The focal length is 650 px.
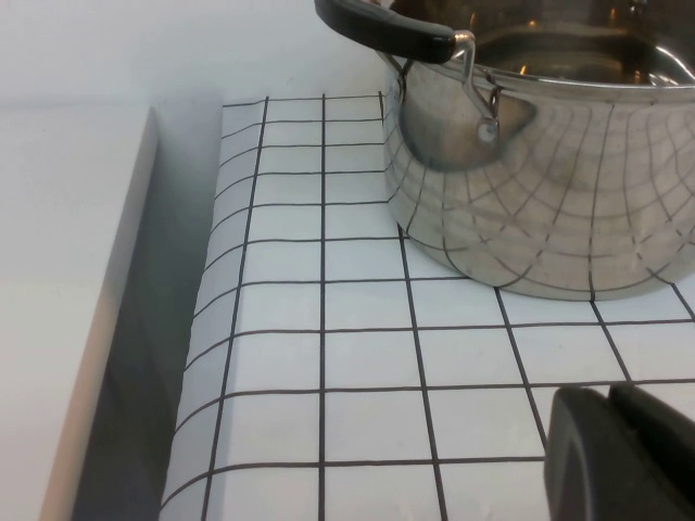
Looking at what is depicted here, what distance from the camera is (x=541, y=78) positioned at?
0.923 ft

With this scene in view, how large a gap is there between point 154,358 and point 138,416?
0.339ft

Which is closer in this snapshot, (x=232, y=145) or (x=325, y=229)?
(x=325, y=229)

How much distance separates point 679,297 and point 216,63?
40.1 centimetres

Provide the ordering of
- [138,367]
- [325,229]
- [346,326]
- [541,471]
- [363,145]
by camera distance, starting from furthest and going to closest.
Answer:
[138,367], [363,145], [325,229], [346,326], [541,471]

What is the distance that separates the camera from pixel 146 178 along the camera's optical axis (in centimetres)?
52.7

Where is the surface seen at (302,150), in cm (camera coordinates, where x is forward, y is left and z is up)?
(50.6, 3.1, 9.2)

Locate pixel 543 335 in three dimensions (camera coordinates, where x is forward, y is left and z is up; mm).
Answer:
(343, -104, -35)

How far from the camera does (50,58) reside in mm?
553

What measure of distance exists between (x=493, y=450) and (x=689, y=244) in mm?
159

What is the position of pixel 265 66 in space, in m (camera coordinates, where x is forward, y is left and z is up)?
(0.564, 0.066, 0.174)

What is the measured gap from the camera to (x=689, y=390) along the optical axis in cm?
31.2

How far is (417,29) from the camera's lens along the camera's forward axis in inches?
10.31

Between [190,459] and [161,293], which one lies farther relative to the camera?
[161,293]

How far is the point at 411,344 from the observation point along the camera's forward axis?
34.1 cm

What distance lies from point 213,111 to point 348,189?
194 mm

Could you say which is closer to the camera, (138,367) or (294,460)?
(294,460)

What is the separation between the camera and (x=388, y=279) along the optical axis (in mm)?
382

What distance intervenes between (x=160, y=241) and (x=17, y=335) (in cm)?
31.6

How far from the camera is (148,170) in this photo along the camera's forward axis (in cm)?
53.5

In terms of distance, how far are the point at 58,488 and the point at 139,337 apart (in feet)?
1.311

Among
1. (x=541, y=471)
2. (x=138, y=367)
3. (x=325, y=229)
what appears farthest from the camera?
(x=138, y=367)

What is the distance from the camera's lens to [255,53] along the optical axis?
0.556 meters
